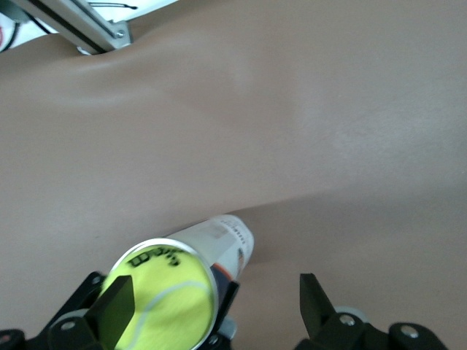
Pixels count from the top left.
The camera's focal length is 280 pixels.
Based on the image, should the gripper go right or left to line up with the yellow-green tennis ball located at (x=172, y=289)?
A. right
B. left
B
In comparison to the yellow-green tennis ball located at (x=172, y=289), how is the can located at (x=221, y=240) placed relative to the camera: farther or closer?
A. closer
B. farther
B
